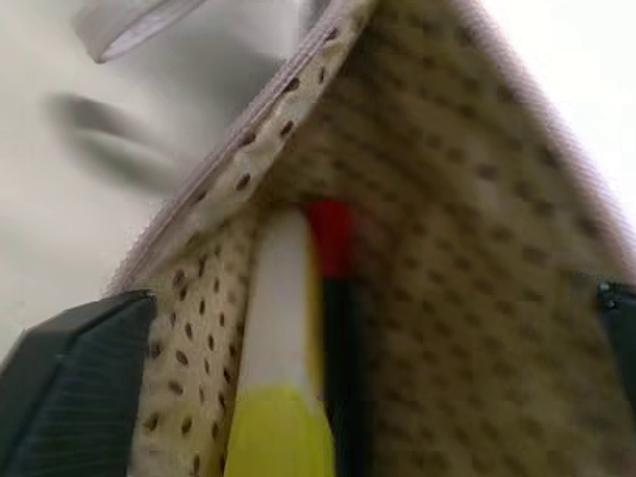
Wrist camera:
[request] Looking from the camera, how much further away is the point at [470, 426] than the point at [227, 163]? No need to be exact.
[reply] 2 centimeters.
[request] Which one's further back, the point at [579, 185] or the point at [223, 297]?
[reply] The point at [223, 297].
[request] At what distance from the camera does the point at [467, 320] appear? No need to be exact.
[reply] 15 centimeters.
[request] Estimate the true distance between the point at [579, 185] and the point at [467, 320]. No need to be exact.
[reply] 4 centimeters.
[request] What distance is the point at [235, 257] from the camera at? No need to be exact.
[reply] 15 centimeters.
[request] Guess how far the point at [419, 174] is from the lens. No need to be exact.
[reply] 15 centimeters.
